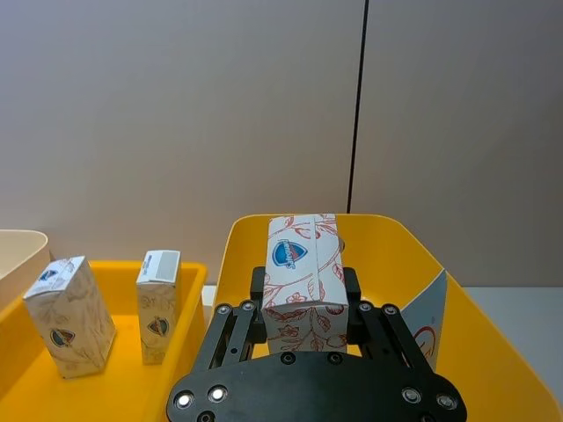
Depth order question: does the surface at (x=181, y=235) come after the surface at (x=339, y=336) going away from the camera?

yes

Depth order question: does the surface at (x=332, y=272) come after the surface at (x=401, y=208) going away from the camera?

no

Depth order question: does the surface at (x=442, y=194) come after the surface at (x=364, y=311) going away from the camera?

yes

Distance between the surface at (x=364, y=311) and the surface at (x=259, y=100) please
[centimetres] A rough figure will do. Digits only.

31

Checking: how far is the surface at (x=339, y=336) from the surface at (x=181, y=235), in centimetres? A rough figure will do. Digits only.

36

